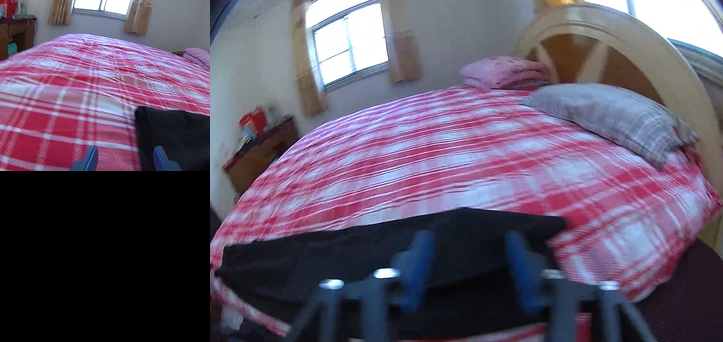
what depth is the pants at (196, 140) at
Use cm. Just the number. 15.9
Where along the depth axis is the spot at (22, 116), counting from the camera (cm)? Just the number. 14.6
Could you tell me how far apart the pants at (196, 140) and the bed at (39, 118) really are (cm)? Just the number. 22.1
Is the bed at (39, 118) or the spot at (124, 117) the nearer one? bed at (39, 118)
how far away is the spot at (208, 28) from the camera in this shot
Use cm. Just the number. 184.0
